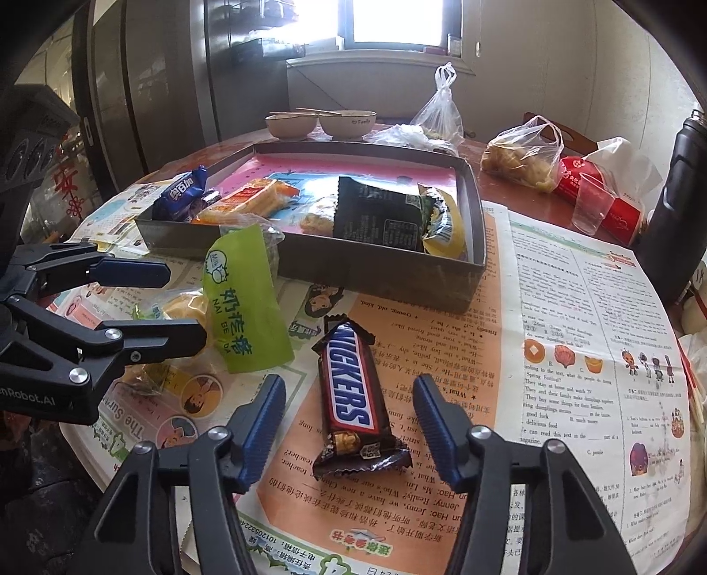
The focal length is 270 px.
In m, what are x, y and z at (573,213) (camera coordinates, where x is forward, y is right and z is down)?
(0.275, 0.323, -0.139)

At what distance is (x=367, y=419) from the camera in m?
0.106

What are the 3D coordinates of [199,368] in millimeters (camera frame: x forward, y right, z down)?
(139, -88, 35)

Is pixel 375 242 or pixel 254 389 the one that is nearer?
pixel 254 389

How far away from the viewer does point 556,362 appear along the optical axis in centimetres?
13.7

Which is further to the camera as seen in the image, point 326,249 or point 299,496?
point 326,249

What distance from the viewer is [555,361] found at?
0.449 feet

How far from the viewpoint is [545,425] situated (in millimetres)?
111

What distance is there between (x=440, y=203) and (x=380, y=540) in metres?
0.210

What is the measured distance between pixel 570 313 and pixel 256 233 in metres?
0.231

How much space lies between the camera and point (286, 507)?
9.3 centimetres

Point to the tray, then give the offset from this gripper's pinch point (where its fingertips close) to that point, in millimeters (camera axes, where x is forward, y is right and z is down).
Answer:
(376,277), offset (32, 14, -56)

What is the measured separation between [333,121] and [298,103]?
3.387 ft

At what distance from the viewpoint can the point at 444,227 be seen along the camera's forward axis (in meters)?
0.160

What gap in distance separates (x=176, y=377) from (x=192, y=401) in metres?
0.021

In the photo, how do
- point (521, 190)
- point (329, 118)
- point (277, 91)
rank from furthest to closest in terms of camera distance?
point (277, 91)
point (329, 118)
point (521, 190)

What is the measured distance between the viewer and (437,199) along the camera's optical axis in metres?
0.193

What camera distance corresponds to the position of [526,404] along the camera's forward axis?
12.1 centimetres
